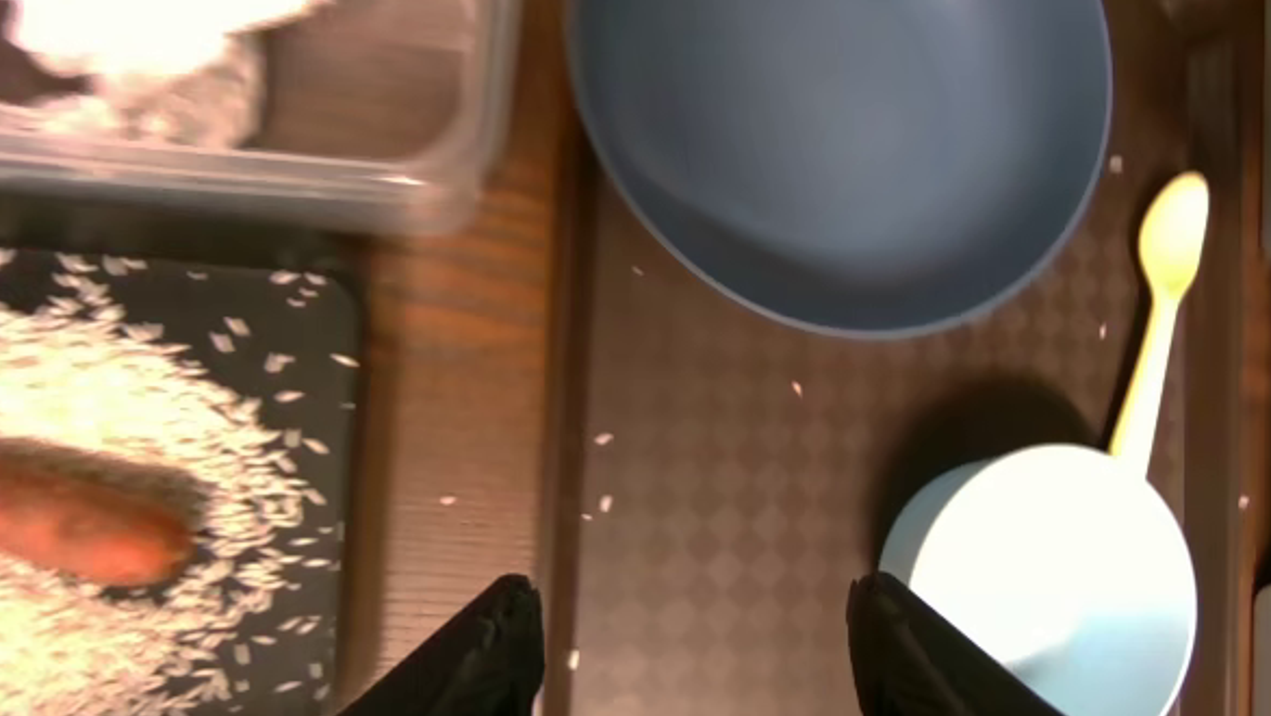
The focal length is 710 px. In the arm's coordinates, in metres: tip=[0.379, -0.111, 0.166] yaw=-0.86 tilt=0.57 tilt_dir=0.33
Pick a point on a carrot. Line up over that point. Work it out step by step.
Carrot: pixel (68, 523)
Going straight down, the gripper lands at: (575, 482)
Gap right in the picture ≈ -0.148 m
Gap up in the picture ≈ -0.008 m
Picture right, in the arm's axes = (cos(yaw), sin(yaw)) = (cos(-0.86), sin(-0.86)) = (0.652, -0.758)
Picture up, in the arm's axes = (-sin(yaw), cos(yaw)) = (0.758, 0.652)
Move = gap right × picture right + gap up × picture up = -0.148 × (0.652, -0.758) + (-0.008) × (0.758, 0.652) = (-0.103, 0.107) m
Goal = tip + move = (0.379, -0.111) + (-0.103, 0.107) = (0.276, -0.004) m
Distance to move = √((-0.103)² + 0.107²) = 0.149 m
Lined up before the move (within 0.02 m)? 0.149 ≥ 0.02, so no
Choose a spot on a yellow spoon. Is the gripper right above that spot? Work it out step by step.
Yellow spoon: pixel (1176, 218)
Going straight down, the gripper lands at: (575, 482)
Gap right in the picture ≈ 0.261 m
Gap up in the picture ≈ 0.116 m
Picture right, in the arm's axes = (cos(yaw), sin(yaw)) = (cos(-0.86), sin(-0.86)) = (0.652, -0.758)
Picture up, in the arm's axes = (-sin(yaw), cos(yaw)) = (0.758, 0.652)
Move = gap right × picture right + gap up × picture up = 0.261 × (0.652, -0.758) + 0.116 × (0.758, 0.652) = (0.258, -0.122) m
Goal = tip + move = (0.379, -0.111) + (0.258, -0.122) = (0.637, -0.233) m
Distance to move = √(0.258² + (-0.122)²) = 0.285 m
Lined up (within 0.02 m)? 0.285 ≥ 0.02, so no
